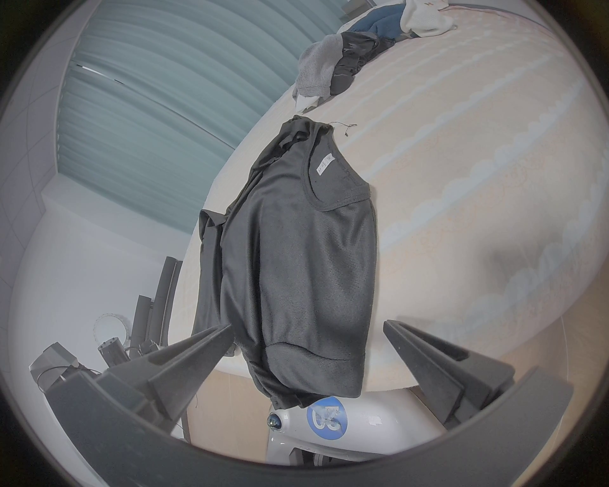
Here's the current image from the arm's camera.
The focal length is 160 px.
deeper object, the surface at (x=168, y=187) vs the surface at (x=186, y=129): surface at (x=168, y=187)
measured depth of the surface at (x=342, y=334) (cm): 10.7
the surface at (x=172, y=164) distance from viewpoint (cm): 138.0
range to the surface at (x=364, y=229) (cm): 12.9
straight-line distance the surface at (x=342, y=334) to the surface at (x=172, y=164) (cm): 214.4
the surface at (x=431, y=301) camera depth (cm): 7.9
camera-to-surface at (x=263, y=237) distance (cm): 24.4
